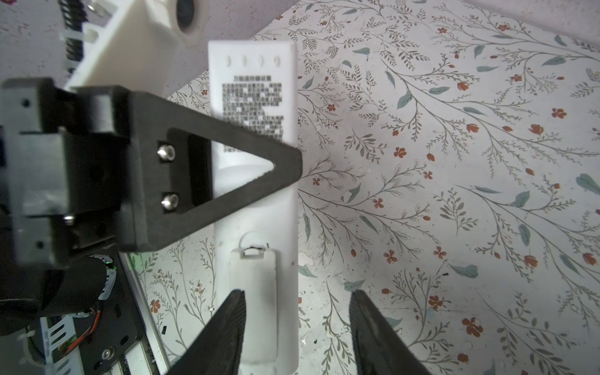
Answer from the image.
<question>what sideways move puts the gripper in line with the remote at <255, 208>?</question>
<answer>left 2.2 centimetres</answer>
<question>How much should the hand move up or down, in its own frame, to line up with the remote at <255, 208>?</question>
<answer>up 2.4 centimetres</answer>
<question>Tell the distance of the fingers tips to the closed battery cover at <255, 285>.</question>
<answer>2.9 centimetres</answer>
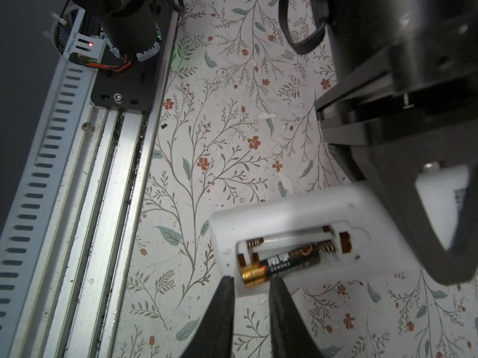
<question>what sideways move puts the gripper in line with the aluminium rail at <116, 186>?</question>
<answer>left 16.2 centimetres</answer>
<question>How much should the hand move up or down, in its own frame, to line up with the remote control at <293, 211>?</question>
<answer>up 2.4 centimetres</answer>
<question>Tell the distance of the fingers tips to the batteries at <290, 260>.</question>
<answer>2.6 centimetres</answer>
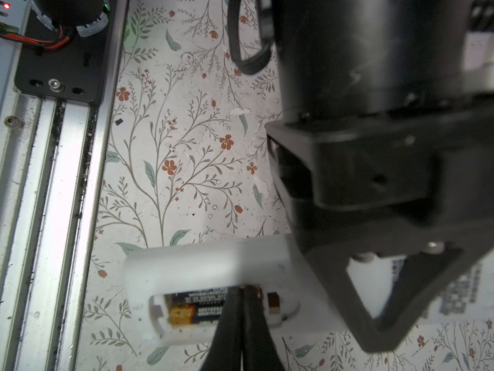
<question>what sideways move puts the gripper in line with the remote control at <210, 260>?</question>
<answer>left 1.3 centimetres</answer>
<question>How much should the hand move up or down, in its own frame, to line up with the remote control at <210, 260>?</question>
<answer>up 1.5 centimetres</answer>
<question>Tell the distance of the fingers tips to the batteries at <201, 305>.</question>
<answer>2.1 centimetres</answer>
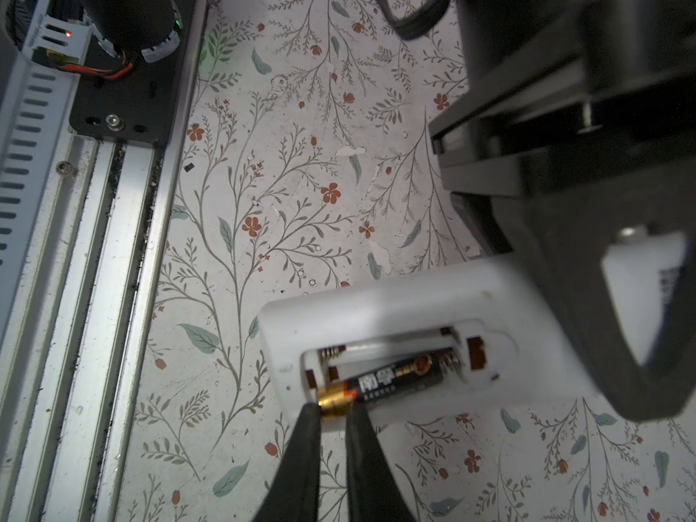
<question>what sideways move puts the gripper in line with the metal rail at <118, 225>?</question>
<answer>left 16.8 centimetres</answer>
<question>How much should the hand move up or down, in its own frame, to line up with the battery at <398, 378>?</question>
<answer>up 0.9 centimetres</answer>
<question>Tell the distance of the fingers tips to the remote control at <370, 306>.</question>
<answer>3.7 centimetres</answer>
